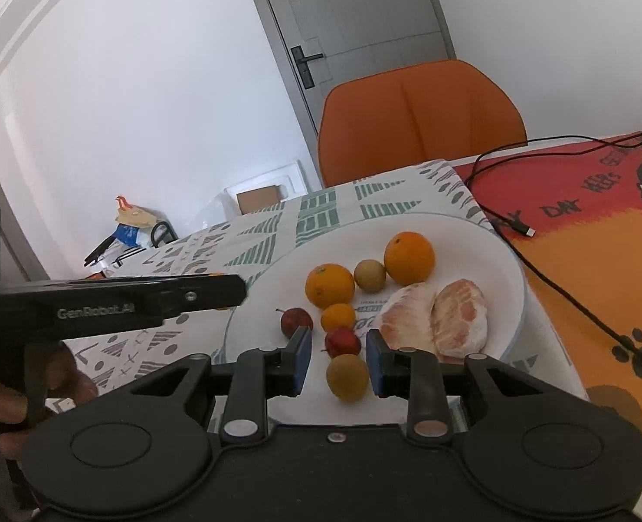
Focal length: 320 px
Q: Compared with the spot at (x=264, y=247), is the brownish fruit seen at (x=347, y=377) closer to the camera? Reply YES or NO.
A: YES
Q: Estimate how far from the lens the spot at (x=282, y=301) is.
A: 26.2 cm
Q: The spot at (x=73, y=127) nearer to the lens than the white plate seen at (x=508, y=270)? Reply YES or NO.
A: NO
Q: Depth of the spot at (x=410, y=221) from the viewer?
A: 27.2 cm
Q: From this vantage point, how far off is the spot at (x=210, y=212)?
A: 168.9 cm
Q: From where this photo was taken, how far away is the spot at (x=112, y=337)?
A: 36.1 cm
